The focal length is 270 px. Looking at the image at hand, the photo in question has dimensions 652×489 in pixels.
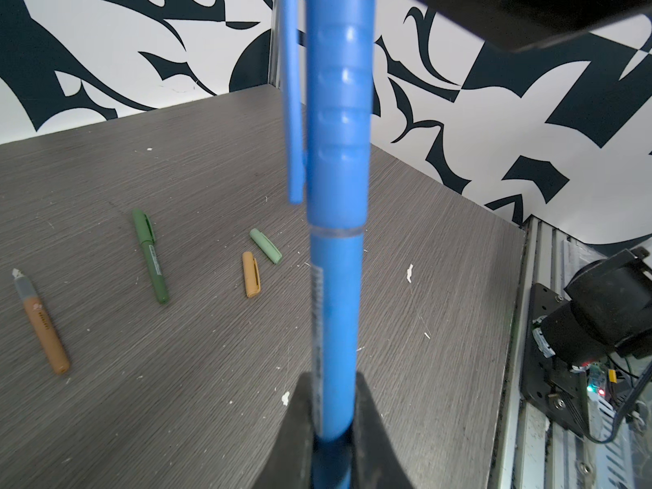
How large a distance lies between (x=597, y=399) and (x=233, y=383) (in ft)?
1.409

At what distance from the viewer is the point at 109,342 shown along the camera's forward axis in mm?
263

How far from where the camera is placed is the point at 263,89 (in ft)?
2.321

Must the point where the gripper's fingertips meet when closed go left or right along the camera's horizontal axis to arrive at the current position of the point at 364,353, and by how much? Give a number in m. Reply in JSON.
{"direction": "right", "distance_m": 0.044}

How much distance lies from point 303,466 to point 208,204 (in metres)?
0.392

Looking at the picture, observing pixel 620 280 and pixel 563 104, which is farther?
pixel 563 104

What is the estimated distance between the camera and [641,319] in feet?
0.866

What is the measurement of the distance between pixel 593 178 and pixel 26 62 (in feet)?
3.119

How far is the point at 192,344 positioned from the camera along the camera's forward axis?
0.914 ft

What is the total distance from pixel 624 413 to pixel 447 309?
0.612 ft

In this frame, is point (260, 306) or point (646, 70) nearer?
point (260, 306)

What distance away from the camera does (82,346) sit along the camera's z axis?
0.842ft

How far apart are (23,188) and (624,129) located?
90.0 centimetres

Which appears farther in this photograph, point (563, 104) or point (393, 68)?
point (393, 68)

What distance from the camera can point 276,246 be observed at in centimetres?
38.2

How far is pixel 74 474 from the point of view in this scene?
0.208m

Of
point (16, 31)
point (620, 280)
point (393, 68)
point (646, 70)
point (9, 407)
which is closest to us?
point (9, 407)

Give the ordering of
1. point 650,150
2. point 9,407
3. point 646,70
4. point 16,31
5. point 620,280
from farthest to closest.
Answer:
point 650,150 → point 646,70 → point 16,31 → point 620,280 → point 9,407

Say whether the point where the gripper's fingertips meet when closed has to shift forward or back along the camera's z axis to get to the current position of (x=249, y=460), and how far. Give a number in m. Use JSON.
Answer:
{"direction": "forward", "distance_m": 0.138}

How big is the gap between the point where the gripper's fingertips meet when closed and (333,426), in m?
0.026

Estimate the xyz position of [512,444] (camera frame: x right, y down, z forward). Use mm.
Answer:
(192, 192, 287)

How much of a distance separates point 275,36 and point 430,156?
49.7cm

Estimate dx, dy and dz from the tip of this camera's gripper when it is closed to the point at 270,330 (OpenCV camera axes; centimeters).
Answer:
(-6.1, 4.1, 21.0)

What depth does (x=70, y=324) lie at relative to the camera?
0.265 meters

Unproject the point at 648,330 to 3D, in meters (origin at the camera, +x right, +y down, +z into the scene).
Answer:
(0.315, 0.079, 0.266)

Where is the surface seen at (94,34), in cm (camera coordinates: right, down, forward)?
(-37.3, -31.6, 43.1)

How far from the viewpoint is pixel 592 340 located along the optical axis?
12.37 inches
